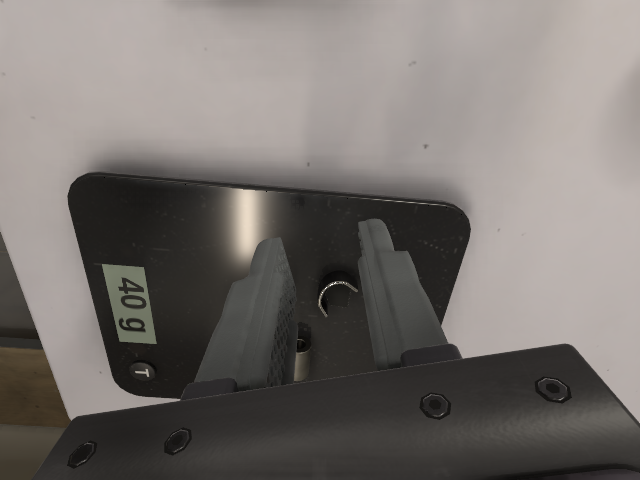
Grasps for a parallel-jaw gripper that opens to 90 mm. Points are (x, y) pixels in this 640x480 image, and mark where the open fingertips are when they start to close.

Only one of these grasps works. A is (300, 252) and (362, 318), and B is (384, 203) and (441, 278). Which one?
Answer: A

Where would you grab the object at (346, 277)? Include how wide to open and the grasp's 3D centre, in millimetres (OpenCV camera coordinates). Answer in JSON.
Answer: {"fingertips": [[306, 268], [352, 301]], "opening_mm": 36, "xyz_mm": [6, 27, 211]}

